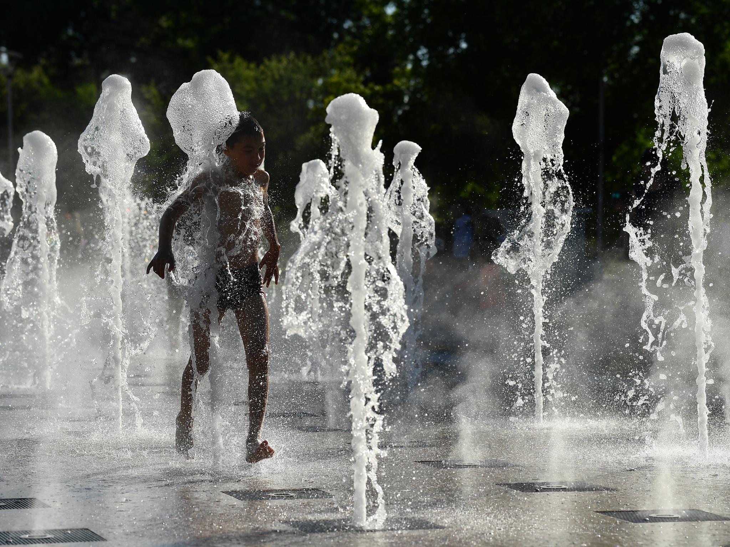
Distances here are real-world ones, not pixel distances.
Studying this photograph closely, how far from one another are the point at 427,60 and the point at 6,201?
1001 inches

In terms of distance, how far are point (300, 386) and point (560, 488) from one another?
956 cm

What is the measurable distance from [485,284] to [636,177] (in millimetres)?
27518

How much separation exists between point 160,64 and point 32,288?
1814 inches

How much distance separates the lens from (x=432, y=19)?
57.2 meters

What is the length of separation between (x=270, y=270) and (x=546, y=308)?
1825 centimetres

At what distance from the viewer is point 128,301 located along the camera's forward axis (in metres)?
32.0

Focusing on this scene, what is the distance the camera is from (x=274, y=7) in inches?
3081

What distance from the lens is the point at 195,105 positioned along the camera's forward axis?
37.2 feet

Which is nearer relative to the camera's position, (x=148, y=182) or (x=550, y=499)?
(x=550, y=499)

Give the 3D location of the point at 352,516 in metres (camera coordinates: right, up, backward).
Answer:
(-0.04, -0.85, -7.92)

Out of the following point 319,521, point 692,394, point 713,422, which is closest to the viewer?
point 319,521

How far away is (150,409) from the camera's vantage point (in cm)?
1498

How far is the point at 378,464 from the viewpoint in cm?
1045

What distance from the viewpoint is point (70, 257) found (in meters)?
38.2

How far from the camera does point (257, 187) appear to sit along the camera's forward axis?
35.5 feet

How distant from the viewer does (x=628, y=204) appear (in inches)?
1580

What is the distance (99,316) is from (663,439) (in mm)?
19541

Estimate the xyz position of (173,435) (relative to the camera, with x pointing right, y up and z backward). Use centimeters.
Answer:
(-104, -88, -1231)

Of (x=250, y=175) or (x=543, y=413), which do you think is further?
(x=543, y=413)

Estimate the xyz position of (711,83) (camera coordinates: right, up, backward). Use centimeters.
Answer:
(825, 452, -5381)

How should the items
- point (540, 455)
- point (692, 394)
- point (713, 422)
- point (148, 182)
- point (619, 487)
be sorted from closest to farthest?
1. point (619, 487)
2. point (540, 455)
3. point (713, 422)
4. point (692, 394)
5. point (148, 182)

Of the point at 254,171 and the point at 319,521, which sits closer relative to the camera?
the point at 319,521
